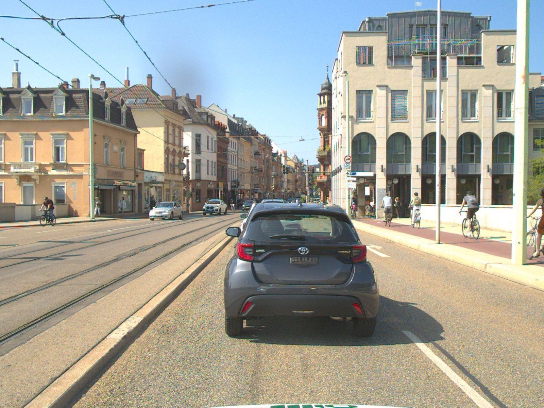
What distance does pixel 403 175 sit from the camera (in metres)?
49.8

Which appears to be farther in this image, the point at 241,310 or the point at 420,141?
the point at 420,141

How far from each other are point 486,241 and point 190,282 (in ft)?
38.4

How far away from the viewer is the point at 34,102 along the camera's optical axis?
4781 centimetres

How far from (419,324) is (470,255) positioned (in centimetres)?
779

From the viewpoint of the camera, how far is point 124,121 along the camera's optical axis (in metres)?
55.0

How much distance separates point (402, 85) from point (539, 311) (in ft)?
127

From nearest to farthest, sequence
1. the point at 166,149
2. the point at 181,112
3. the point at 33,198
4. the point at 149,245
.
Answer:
the point at 149,245, the point at 33,198, the point at 166,149, the point at 181,112

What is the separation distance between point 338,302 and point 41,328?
3390 mm

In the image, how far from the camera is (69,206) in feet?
156

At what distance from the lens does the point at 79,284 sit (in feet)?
31.6

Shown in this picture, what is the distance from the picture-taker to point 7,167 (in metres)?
48.1

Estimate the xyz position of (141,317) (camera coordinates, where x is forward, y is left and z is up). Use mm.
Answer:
(6740, 1587, -1312)

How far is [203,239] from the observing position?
798 inches

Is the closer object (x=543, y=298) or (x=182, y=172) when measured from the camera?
(x=543, y=298)

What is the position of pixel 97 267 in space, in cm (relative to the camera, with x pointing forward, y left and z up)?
(1247, 392, -135)

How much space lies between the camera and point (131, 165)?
56.7m

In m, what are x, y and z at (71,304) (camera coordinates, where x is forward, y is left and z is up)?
(7.84, 2.83, -1.35)

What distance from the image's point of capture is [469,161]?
44865 millimetres

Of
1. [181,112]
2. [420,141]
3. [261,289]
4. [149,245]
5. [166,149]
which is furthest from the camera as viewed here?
[181,112]

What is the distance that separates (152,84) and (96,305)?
221 ft

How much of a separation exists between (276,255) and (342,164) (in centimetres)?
3956

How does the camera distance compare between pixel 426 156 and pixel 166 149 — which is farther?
pixel 166 149
